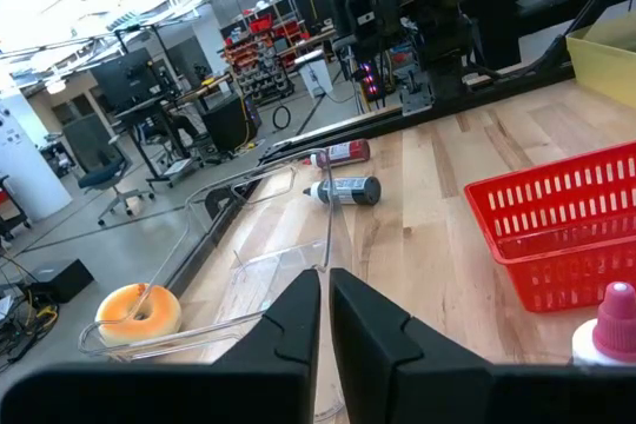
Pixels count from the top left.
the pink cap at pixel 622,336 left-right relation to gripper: Right.
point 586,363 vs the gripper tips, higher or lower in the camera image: Lower.
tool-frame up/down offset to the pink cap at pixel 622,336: 0.03 meters down.
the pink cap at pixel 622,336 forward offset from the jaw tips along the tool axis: 0.01 meters.
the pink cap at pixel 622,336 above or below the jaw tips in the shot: Below.
